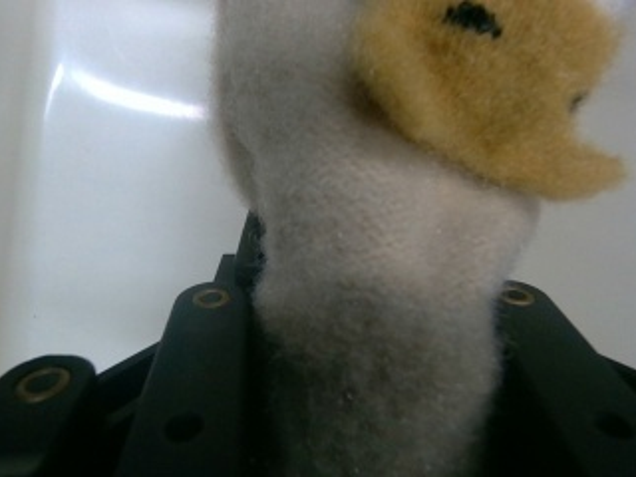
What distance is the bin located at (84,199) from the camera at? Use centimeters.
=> 17
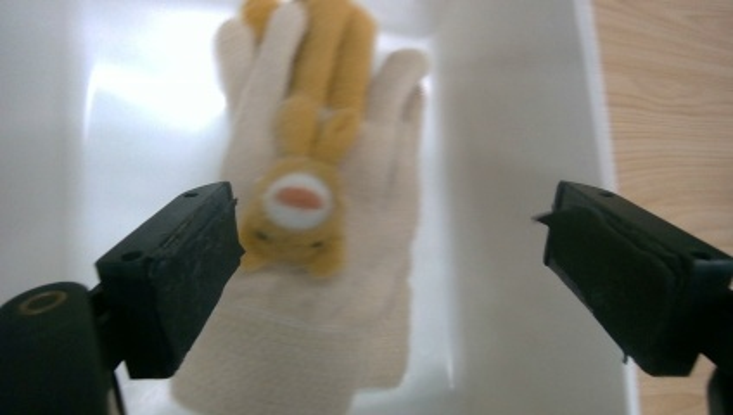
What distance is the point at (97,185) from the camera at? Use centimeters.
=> 16
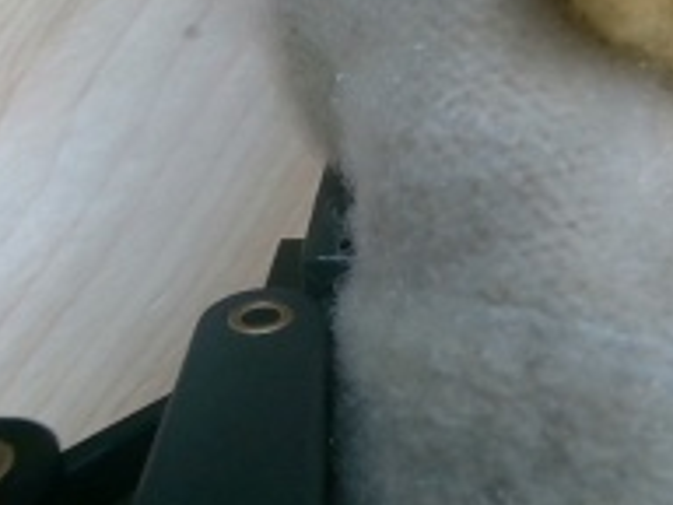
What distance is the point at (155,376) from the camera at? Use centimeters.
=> 18
